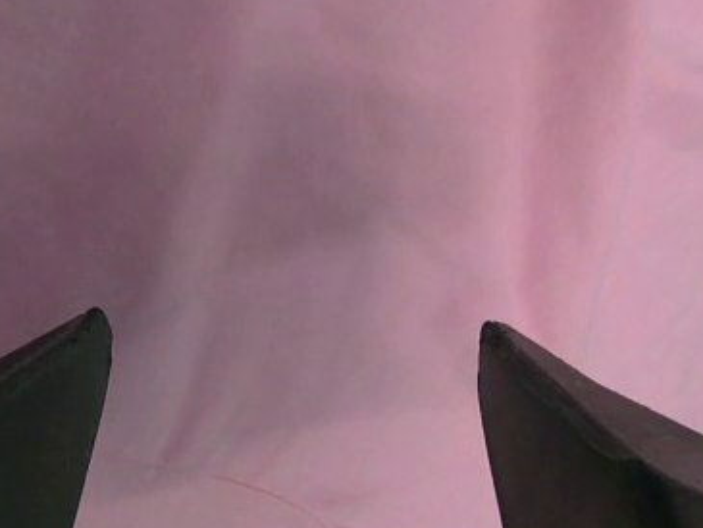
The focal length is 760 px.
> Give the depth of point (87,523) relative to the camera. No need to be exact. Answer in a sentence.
The camera is 19 cm from point (87,523).
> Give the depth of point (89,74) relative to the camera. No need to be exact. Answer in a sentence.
The camera is 15 cm from point (89,74).
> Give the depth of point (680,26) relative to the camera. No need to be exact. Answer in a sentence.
The camera is 23 cm from point (680,26).
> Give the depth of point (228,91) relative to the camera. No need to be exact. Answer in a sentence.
The camera is 16 cm from point (228,91).
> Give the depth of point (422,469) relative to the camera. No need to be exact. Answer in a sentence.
The camera is 25 cm from point (422,469).
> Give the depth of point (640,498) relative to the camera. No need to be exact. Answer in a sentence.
The camera is 8 cm from point (640,498).
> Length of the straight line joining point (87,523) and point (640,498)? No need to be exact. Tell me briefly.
Roughly 16 cm in a straight line.
